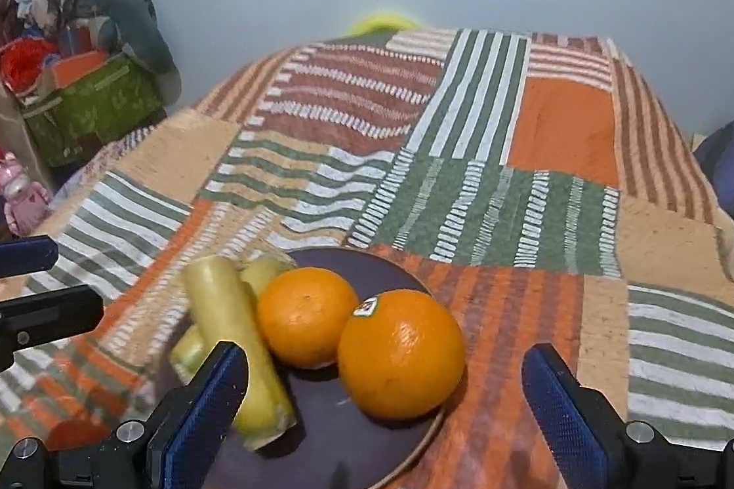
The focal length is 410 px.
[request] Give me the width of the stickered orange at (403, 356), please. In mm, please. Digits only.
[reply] 64
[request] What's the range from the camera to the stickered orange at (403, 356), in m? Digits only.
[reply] 0.183
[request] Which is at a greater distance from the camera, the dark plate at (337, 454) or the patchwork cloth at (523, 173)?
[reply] patchwork cloth
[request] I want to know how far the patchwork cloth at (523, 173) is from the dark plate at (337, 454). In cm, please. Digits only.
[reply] 28.9
